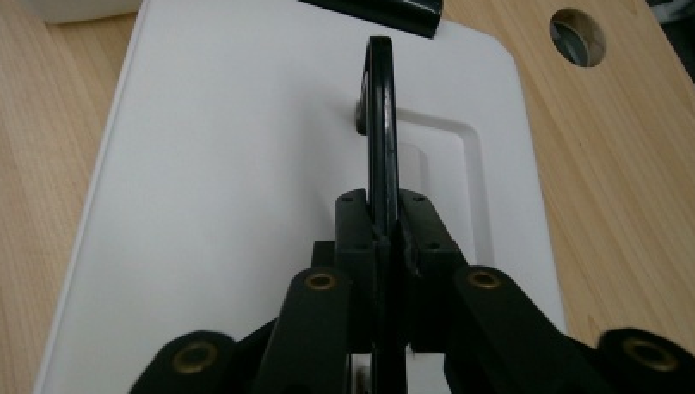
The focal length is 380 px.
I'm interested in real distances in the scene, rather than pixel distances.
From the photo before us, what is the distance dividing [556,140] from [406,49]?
121mm

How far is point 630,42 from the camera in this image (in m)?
0.289

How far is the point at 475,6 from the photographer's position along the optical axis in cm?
26.2

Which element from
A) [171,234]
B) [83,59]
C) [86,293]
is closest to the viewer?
[86,293]

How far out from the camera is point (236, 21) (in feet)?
0.662

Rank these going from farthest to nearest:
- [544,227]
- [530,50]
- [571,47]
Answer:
[571,47]
[530,50]
[544,227]

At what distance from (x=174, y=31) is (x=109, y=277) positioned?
0.123 meters

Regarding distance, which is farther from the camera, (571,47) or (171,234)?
(571,47)

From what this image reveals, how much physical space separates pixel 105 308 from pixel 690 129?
396 mm

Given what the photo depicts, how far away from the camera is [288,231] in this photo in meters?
0.182

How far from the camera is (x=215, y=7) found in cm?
20.0

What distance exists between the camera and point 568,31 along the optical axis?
29.4 centimetres

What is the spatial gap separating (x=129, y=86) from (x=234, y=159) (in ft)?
0.194

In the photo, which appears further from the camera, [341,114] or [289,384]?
[341,114]

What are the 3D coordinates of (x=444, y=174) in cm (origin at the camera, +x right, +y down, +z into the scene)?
(5.9, -1.4, 22.9)

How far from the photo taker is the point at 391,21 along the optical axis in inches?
9.01

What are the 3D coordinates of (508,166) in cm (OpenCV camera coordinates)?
(10.2, -2.0, 23.5)

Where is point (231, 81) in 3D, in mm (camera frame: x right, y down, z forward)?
(-60, -59, 192)

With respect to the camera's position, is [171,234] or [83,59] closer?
[171,234]

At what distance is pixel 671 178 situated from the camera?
27.1 cm

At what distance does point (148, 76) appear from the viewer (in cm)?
18.0

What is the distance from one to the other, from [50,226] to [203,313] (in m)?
0.087

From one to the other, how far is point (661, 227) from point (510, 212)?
126 mm
